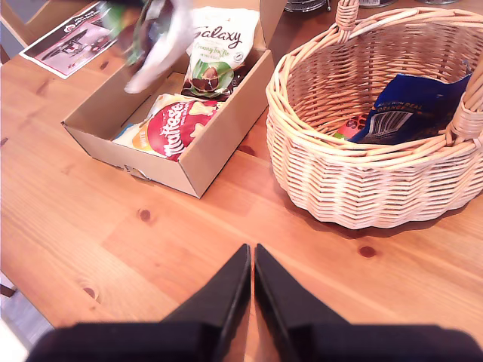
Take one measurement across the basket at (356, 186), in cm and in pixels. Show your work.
Real span ≈ 20.2 cm
Opposite edges: (374, 15), (374, 225)
Span in the image = 225 - 15 = 210 px
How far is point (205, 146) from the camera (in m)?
0.370
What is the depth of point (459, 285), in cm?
28.3
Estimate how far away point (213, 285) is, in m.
0.096
